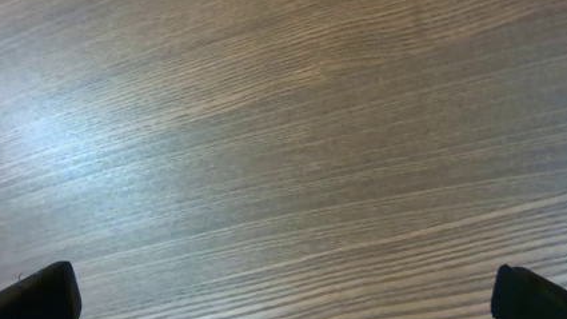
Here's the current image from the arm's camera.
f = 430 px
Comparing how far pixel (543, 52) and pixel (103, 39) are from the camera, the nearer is pixel (543, 52).
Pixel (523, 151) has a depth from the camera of 28.6 cm.
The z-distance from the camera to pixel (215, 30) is 31.8 cm.
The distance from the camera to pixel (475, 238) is 29.7 cm.
